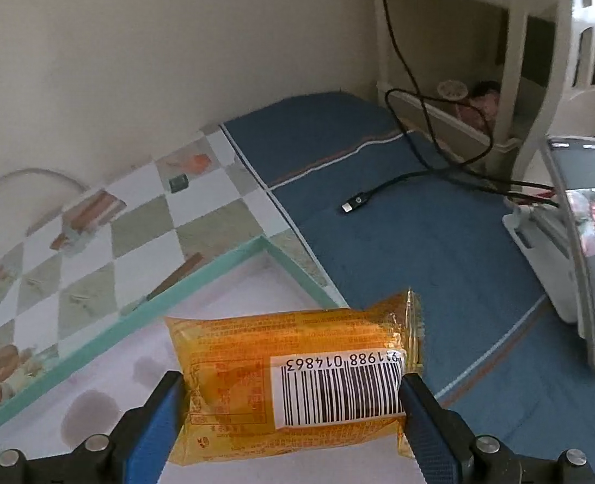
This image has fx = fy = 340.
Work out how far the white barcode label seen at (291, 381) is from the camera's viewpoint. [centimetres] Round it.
10 centimeters.

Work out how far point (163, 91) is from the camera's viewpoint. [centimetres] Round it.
36 centimeters.

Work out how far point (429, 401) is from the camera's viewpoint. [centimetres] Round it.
8 centimeters.

